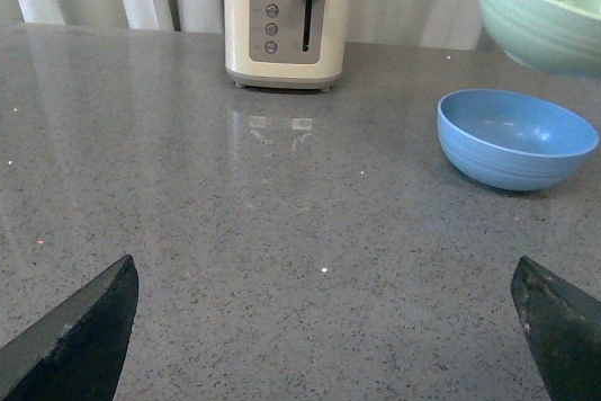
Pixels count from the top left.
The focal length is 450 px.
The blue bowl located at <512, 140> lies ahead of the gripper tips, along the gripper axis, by 33.2 centimetres.
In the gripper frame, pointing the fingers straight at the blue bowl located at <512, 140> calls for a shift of 22.8 centimetres right and 12.3 centimetres down.
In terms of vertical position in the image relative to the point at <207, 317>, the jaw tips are further up.
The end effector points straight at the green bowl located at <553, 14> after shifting 17.4 centimetres right and 1.6 centimetres up.
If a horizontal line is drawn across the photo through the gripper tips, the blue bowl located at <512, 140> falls above it.
